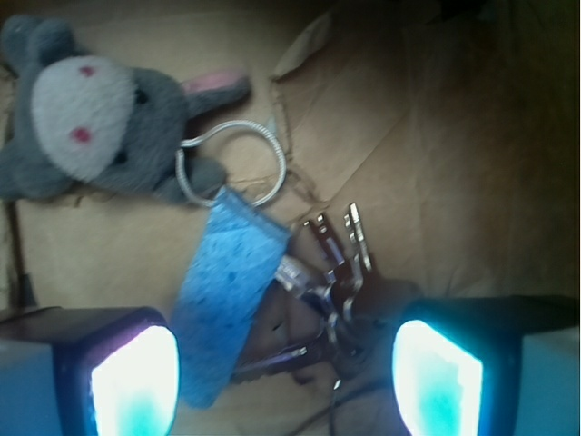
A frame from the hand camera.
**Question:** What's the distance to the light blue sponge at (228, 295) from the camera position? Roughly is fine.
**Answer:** Looking through the camera, the light blue sponge at (228, 295) is about 0.10 m away.

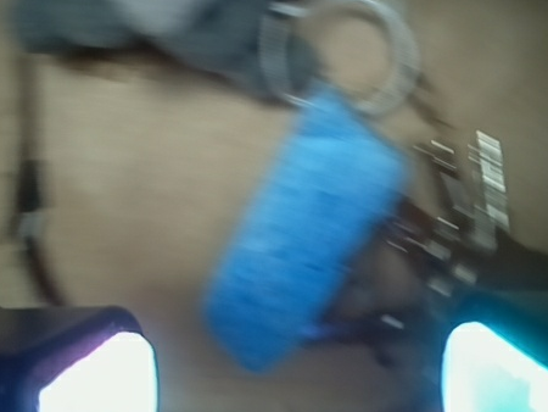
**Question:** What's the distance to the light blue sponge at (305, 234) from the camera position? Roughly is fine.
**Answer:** Looking through the camera, the light blue sponge at (305, 234) is about 0.10 m away.

